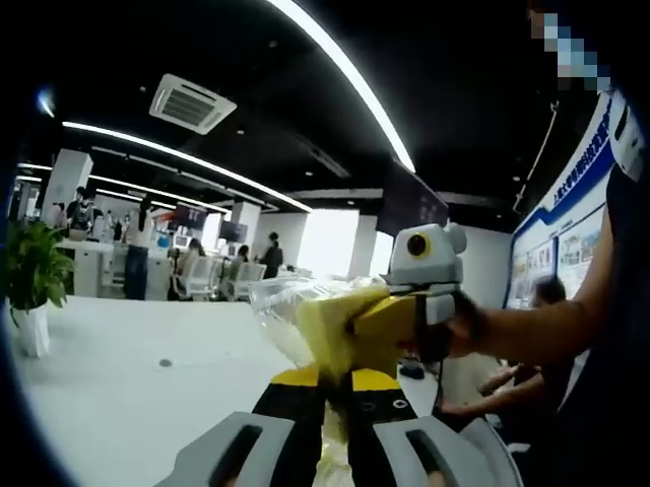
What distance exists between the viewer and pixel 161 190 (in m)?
3.976

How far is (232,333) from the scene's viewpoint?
655mm

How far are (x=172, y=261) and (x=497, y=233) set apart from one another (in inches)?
177.97

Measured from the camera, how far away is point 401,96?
1396mm

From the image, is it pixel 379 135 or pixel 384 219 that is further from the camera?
pixel 379 135

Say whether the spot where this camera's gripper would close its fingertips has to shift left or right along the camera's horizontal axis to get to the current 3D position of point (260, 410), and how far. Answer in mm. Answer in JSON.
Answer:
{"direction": "left", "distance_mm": 25}

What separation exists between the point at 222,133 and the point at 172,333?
295.8 centimetres

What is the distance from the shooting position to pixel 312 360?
0.103m

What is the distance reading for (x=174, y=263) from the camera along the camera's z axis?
7.568 ft

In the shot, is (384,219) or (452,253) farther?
(384,219)

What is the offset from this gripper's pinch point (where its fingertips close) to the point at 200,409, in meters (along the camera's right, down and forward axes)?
(-0.257, 0.233, 0.153)

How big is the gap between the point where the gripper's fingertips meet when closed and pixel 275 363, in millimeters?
522

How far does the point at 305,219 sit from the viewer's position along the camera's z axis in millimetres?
4275

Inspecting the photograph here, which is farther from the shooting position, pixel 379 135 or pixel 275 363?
pixel 379 135

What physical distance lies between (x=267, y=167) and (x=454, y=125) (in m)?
2.939

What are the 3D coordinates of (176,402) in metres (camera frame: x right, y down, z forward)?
(-0.309, 0.273, 0.260)

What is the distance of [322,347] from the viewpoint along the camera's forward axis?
0.325ft

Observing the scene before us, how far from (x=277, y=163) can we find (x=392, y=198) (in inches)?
115.16

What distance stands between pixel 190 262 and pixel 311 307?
2.751m

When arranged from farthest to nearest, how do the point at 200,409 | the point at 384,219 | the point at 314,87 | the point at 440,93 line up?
the point at 314,87
the point at 440,93
the point at 384,219
the point at 200,409

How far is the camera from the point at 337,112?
183.2 cm

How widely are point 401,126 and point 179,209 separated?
3106 millimetres

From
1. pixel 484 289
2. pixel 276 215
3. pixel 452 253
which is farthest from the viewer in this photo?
pixel 276 215

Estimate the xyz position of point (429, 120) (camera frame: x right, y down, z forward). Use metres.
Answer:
(0.885, -1.340, 1.571)

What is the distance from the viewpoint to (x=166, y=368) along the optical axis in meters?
0.336

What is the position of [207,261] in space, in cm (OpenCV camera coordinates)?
(-164.0, -0.4, 241.2)

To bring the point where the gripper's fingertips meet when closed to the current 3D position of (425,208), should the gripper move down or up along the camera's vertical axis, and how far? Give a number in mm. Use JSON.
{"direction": "up", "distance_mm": 298}
